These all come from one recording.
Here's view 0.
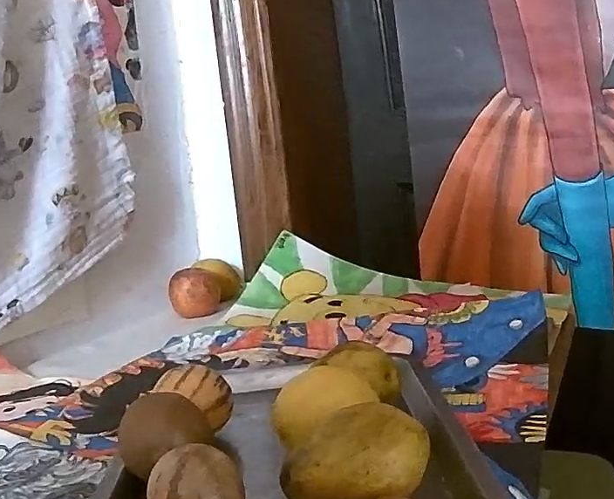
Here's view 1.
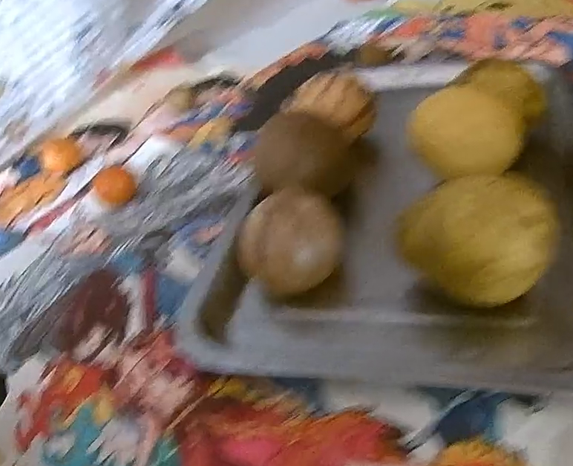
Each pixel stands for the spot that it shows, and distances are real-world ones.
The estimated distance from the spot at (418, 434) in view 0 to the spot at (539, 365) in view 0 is 20.1 centimetres.
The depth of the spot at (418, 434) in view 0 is 29.2 centimetres.
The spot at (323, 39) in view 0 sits 96.7 centimetres from the camera.
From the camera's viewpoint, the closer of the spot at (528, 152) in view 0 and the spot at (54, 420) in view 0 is the spot at (54, 420) in view 0.
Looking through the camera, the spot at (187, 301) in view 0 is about 76.2 centimetres away.
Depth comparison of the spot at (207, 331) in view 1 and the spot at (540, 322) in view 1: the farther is the spot at (207, 331) in view 1.
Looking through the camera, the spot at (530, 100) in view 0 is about 88.8 centimetres away.
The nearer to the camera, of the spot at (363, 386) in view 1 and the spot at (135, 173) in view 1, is the spot at (363, 386) in view 1.
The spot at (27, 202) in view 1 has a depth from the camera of 44.2 centimetres.
